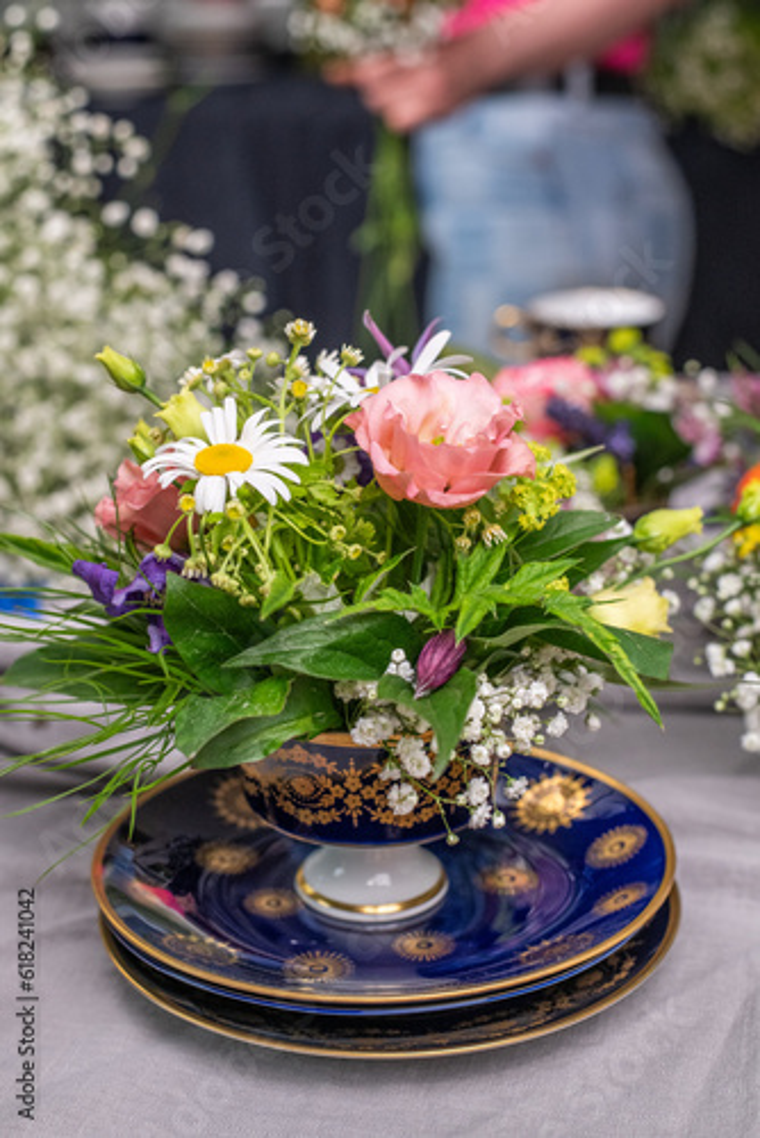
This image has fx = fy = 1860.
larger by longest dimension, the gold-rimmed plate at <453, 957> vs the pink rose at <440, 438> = the gold-rimmed plate
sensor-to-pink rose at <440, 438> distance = 613 millimeters
